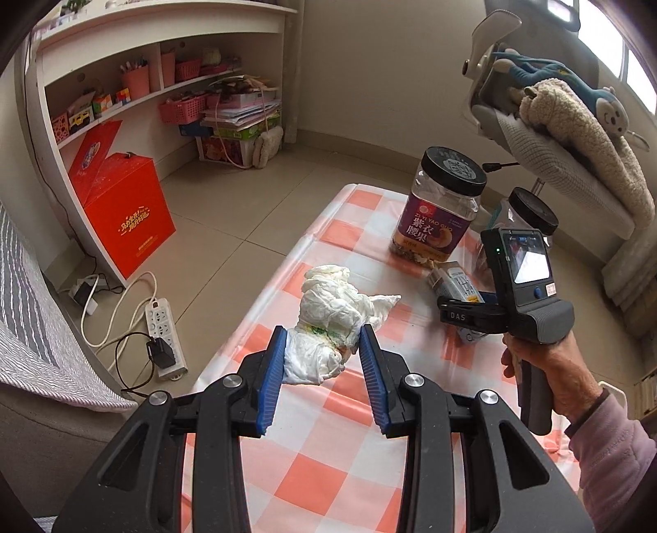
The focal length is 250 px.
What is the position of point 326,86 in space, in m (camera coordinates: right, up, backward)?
(0.013, 0.862, -0.950)

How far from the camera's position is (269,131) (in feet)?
3.188

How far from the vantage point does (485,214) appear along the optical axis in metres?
0.802

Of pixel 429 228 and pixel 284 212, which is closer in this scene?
pixel 429 228

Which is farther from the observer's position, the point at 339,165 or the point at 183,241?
the point at 339,165

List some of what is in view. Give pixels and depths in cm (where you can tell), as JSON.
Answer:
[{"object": "crumpled white tissue wad", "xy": [329, 324], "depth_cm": 11.6}, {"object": "power strip", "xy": [164, 336]}, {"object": "orange-and-white checked tablecloth", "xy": [329, 472], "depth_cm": 19.5}, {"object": "purple-labelled nut jar", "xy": [439, 205], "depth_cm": 28.9}, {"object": "red box", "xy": [123, 213], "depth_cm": 53.1}]

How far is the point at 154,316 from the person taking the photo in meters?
0.524

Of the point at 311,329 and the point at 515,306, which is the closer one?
the point at 311,329

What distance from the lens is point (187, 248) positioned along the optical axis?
28.26 inches

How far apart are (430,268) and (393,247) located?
6.8cm

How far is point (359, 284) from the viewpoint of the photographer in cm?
34.8

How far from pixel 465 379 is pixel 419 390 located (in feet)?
0.871

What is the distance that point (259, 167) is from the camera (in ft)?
3.436

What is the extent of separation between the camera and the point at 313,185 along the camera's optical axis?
3.216ft

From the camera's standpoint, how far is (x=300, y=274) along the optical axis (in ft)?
1.152

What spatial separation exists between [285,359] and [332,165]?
3.746ft

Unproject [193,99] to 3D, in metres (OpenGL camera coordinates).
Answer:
(-0.540, 0.713, -0.766)

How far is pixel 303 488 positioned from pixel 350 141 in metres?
1.297
